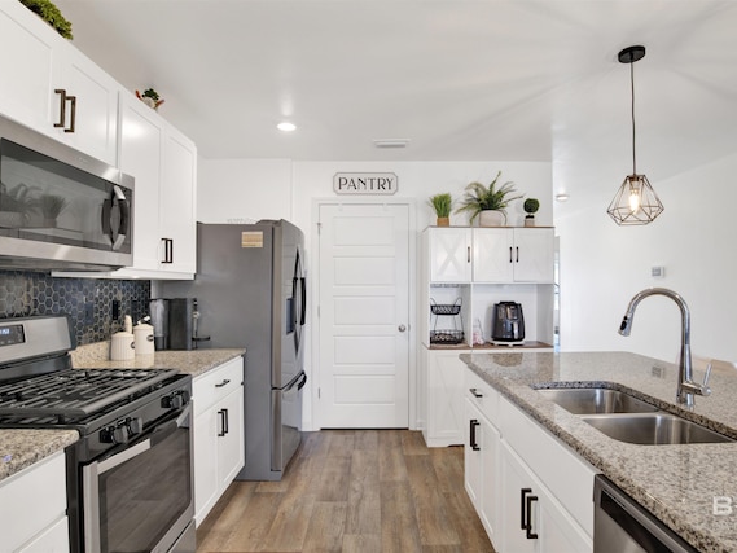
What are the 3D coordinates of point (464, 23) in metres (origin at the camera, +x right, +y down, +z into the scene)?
(0.42, -1.10, 1.84)

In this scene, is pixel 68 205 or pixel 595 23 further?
pixel 595 23

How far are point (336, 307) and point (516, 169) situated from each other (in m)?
2.12

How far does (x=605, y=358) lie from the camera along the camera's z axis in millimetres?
2317

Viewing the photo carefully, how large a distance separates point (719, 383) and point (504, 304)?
2010 mm

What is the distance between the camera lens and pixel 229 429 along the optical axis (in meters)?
2.56

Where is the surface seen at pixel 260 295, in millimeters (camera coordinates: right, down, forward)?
(-709, 129, 2843)

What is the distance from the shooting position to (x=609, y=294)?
5.71 m

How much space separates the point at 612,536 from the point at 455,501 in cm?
183

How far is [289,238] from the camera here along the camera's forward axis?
303cm

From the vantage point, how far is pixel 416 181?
12.9ft

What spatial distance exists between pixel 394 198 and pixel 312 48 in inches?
77.2

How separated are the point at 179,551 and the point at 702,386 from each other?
82.4 inches

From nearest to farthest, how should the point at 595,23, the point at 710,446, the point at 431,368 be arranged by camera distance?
the point at 710,446
the point at 595,23
the point at 431,368

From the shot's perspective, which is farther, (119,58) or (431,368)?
(431,368)

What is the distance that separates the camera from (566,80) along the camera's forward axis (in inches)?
92.5

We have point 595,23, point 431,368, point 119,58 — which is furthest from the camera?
point 431,368

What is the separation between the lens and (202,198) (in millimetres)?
3916

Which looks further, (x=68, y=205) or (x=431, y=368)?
(x=431, y=368)

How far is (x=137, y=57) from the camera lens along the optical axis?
2.18 meters

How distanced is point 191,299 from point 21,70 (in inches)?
61.7

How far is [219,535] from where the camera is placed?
2.28 metres

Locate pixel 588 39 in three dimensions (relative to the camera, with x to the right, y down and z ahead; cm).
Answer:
(103, -110, 193)
